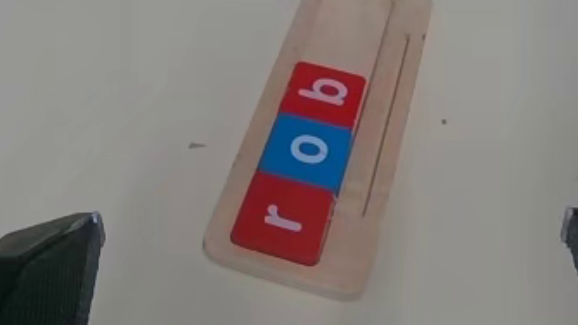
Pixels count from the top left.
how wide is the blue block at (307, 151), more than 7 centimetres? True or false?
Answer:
False.
